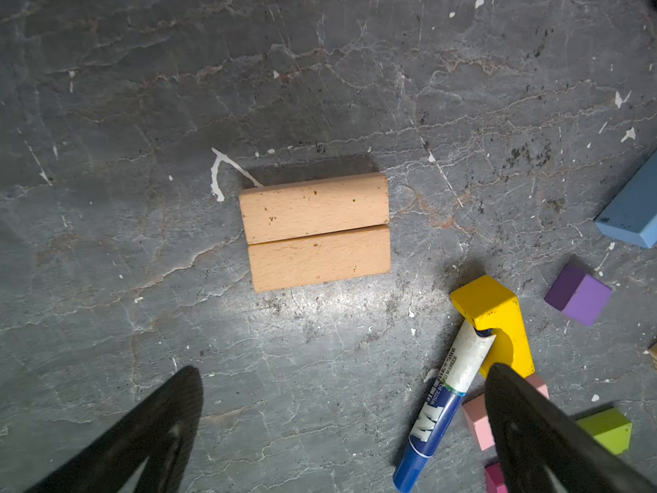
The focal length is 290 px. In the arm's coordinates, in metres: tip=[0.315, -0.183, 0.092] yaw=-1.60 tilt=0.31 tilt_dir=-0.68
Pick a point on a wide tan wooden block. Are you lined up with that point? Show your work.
Wide tan wooden block: pixel (346, 254)
Going straight down, the gripper lands at: (314, 279)
Offset right in the picture ≈ 0.015 m
Offset up in the picture ≈ 0.018 m
Picture right, in the arm's axes = (cos(yaw), sin(yaw)) = (cos(-1.60), sin(-1.60)) = (-0.029, -1.000)
Picture up, in the arm's axes = (-sin(yaw), cos(yaw)) = (1.000, -0.029)
Move = offset right × picture right + offset up × picture up = 0.015 × (-0.029, -1.000) + 0.018 × (1.000, -0.029) = (0.018, -0.016) m
Goal = tip + move = (0.315, -0.183) + (0.018, -0.016) = (0.333, -0.199) m
Length of the move = √(0.018² + (-0.016)²) = 0.024 m
Lined up (within 0.02 m)? 0.024 ≥ 0.02, so no
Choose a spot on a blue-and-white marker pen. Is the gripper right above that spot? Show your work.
Blue-and-white marker pen: pixel (471, 345)
Going straight down, the gripper lands at: (314, 279)
Offset right in the picture ≈ 0.096 m
Offset up in the picture ≈ -0.043 m
Picture right, in the arm's axes = (cos(yaw), sin(yaw)) = (cos(-1.60), sin(-1.60)) = (-0.029, -1.000)
Picture up, in the arm's axes = (-sin(yaw), cos(yaw)) = (1.000, -0.029)
Move = offset right × picture right + offset up × picture up = 0.096 × (-0.029, -1.000) + (-0.043) × (1.000, -0.029) = (-0.046, -0.095) m
Goal = tip + move = (0.315, -0.183) + (-0.046, -0.095) = (0.269, -0.278) m
Length of the move = √((-0.046)² + (-0.095)²) = 0.106 m
Lined up (within 0.02 m)? 0.106 ≥ 0.02, so no
